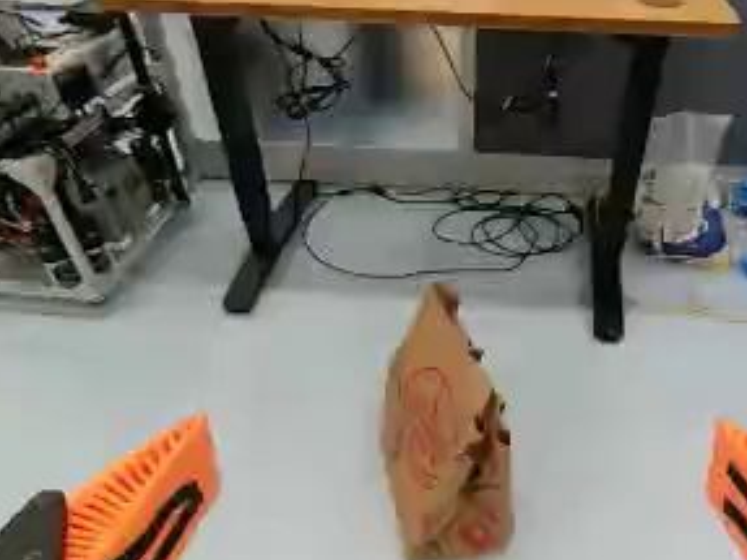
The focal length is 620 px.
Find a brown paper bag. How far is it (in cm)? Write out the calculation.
Position in the image: (446, 441)
Edge pixels: (421, 300), (464, 557)
Span in the image = sqrt((464 - 421)^2 + (557 - 300)^2) = 261 px
Real span ≈ 44.3 cm
Depth = focal length * real span / span in the image = 620 * 44.3 / 261 = 105.2 cm
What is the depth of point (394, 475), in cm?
110.9
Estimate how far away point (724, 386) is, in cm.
133.5
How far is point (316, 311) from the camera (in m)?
1.504
